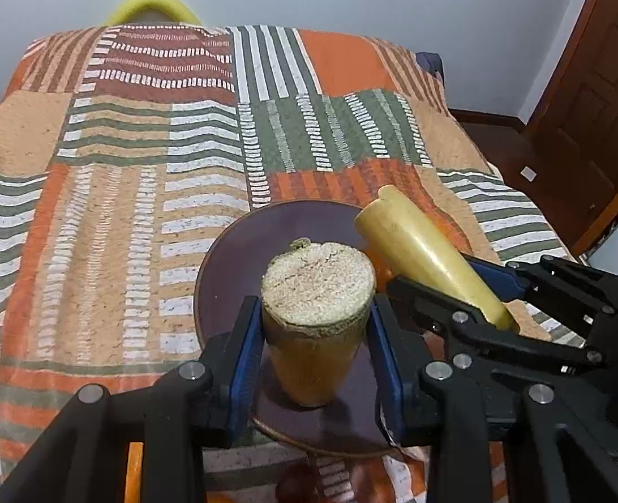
the dark round plate located at column 236, row 259 minus the dark fruit located at column 296, row 482 depth (mm) = 72
the striped patchwork quilt located at column 89, row 190 camera distance (mm) = 256
d(the dark fruit located at column 296, row 482, the surface at column 212, row 176) (mm) = 244
the surface at column 212, row 176 depth estimate (mm) = 292
foreground pick, the surface at column 503, row 156 vs the surface at column 282, row 21 = surface at column 282, row 21
front-most of the surface at column 207, row 394, the surface at column 413, row 155 = surface at column 207, row 394
camera range to the surface at column 473, row 354 (mm) = 116
